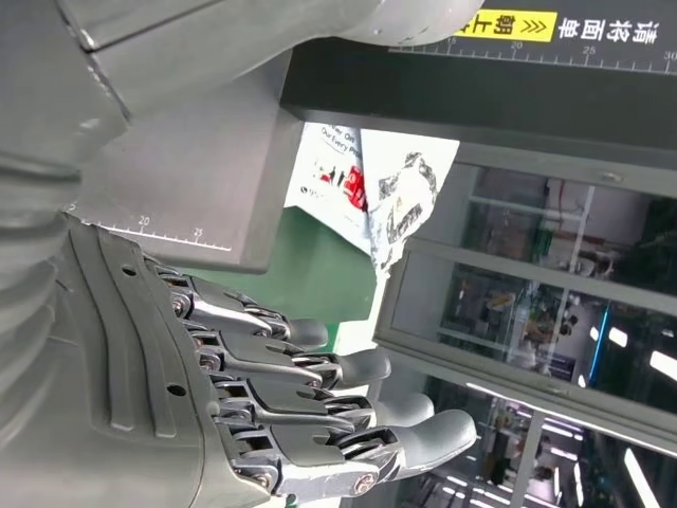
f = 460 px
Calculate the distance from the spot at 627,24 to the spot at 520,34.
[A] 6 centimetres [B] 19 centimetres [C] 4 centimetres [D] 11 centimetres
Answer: A
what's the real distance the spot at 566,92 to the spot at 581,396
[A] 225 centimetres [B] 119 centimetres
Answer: A
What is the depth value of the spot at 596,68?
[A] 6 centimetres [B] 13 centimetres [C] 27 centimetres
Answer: C
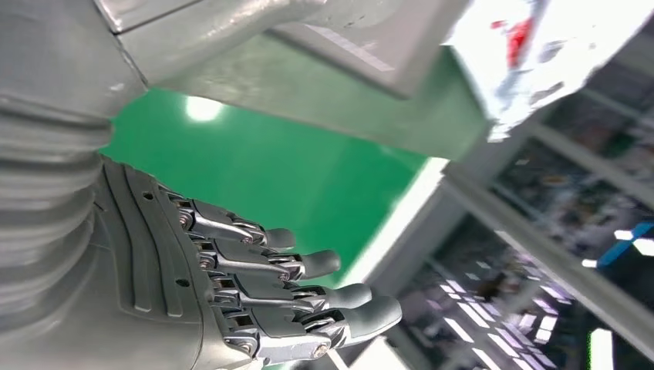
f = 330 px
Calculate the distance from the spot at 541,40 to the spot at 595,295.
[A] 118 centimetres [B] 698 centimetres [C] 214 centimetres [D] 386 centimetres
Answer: C
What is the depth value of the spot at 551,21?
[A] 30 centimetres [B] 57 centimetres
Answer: A
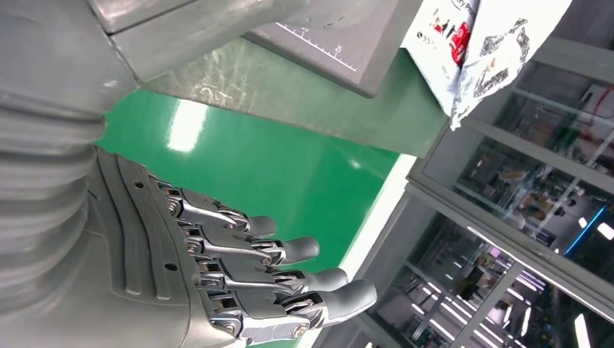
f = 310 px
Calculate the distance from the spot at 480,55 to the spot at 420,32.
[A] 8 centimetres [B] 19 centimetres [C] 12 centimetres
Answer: A
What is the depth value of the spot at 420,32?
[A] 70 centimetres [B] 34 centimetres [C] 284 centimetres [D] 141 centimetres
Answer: B
